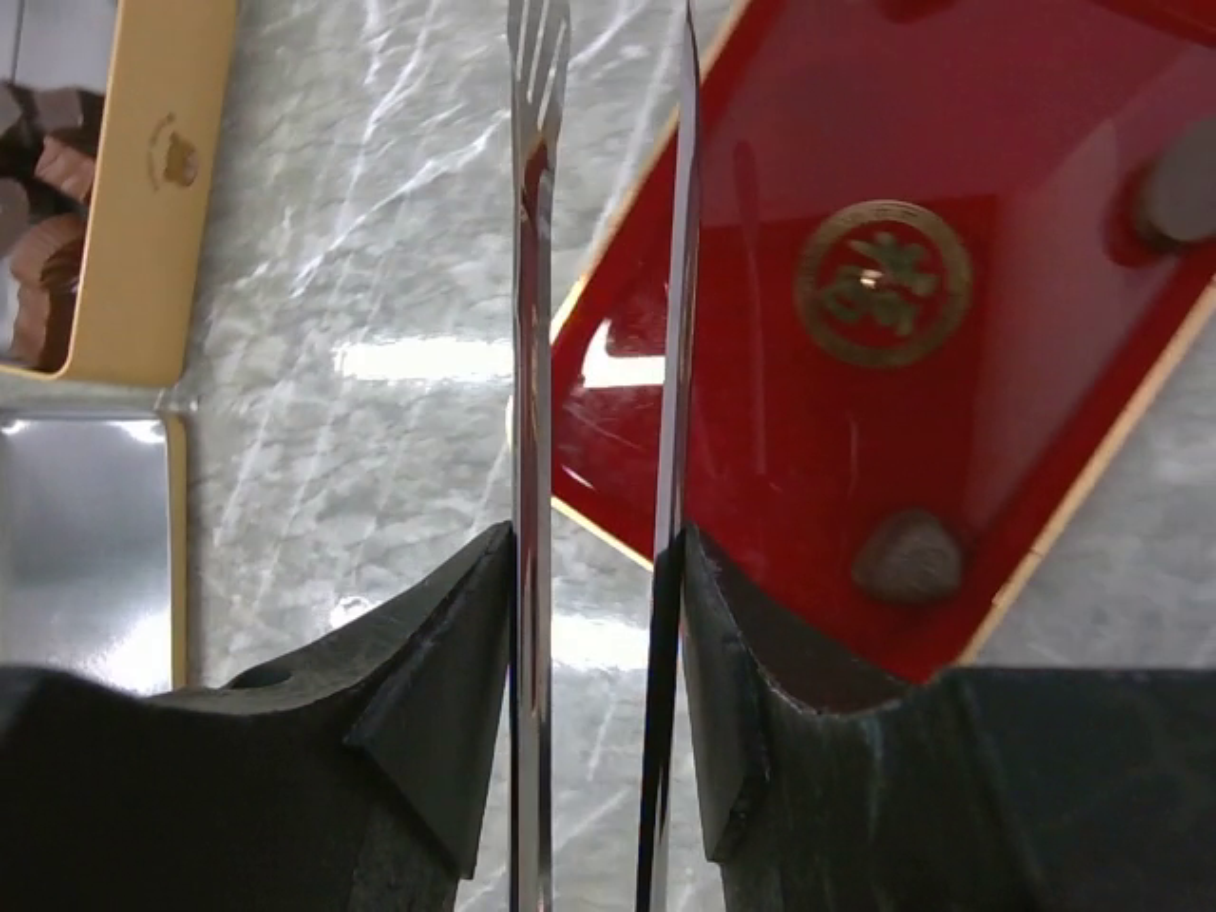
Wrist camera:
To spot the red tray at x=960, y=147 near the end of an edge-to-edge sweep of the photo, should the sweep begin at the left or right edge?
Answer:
left
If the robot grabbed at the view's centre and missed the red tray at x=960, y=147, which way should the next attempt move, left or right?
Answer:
right
